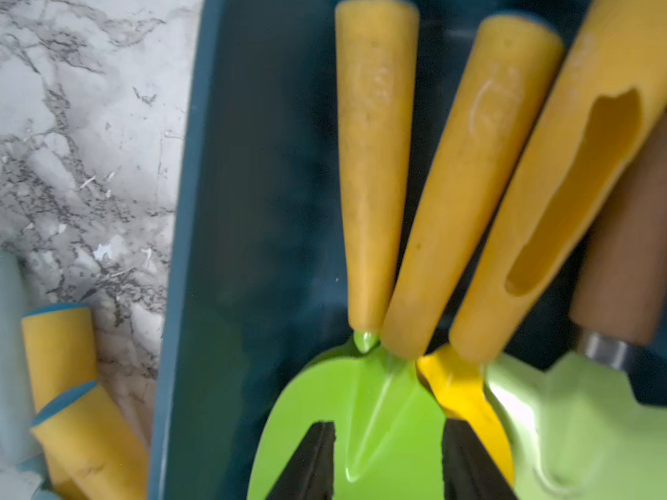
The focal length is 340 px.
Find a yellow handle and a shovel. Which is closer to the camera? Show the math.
Yellow handle: at (516, 51), depth ≈ 8.8 cm
Shovel: at (604, 452), depth ≈ 11.0 cm
Comparison: 8.8 < 11.0
Answer: yellow handle
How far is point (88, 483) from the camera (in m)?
0.143
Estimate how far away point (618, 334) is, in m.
0.099
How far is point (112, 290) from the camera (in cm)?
17.5
